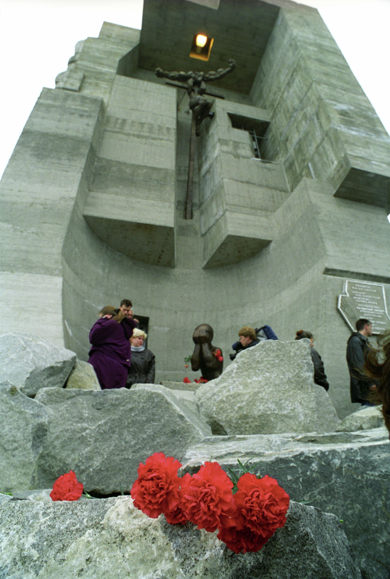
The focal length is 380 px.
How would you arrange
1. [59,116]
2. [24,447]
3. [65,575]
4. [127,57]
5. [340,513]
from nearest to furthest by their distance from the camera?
[65,575]
[340,513]
[24,447]
[59,116]
[127,57]

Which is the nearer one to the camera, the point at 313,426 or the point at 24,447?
the point at 24,447

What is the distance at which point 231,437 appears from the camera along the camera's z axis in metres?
2.78

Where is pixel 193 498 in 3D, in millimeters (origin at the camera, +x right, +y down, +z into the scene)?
(-6, 695, 1249)

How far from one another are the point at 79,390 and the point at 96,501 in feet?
5.32

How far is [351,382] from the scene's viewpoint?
4.88 m

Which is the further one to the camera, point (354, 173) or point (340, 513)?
point (354, 173)

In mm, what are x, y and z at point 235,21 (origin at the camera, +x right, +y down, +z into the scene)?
(1350, -8937, 12523)

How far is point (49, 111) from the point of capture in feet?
29.0

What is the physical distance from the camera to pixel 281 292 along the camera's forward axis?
26.4ft

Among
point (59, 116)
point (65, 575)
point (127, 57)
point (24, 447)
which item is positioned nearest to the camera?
point (65, 575)

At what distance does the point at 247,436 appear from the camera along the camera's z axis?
2.81 meters

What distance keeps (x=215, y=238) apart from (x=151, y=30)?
28.4 ft

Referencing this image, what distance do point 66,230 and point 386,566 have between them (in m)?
6.53

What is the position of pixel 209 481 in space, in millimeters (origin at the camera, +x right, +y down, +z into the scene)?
(50, 647, 1265)

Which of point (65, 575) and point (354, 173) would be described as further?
point (354, 173)

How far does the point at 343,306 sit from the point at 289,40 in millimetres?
9158

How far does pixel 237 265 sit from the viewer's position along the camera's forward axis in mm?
9500

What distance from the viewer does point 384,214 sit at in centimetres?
821

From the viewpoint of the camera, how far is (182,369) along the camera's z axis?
841 cm

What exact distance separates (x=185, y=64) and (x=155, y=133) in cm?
564

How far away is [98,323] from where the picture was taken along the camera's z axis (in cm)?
459

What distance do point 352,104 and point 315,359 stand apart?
7.61 m
